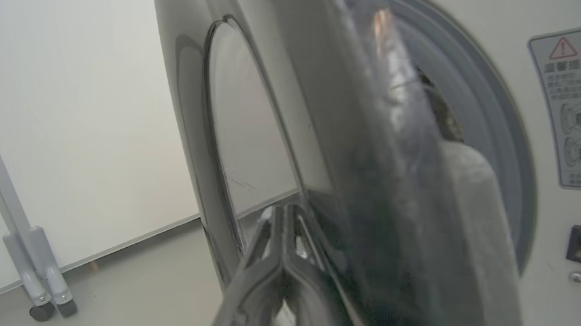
1. From the camera, how far is the spot at (x=4, y=39) in millimetres? No need to be exact.
895
2. What depth would a depth sensor at the camera report for the spot at (x=54, y=159) in millimetres? No need to be exact.
1022
3. Which of the two, the spot at (x=168, y=278) or the spot at (x=169, y=308), is further from the camera?
spot at (x=168, y=278)
4. Next, the distance between the spot at (x=54, y=159) and the spot at (x=71, y=116). [millimetres] No need to be exact.
144
5. The spot at (x=4, y=39) to the spot at (x=85, y=187), how far in millimetres? No need to be exact.
458
6. Give me the range from the camera to the spot at (x=90, y=109). [millimetres] No need to be exact.
1063
7. Please tell me the depth of the spot at (x=71, y=116) as seen from the camera. [millimetres] No need to be exact.
1034
8. Could you estimate how far the spot at (x=85, y=187) is from the camera in millimetres? No need to be exact.
1082
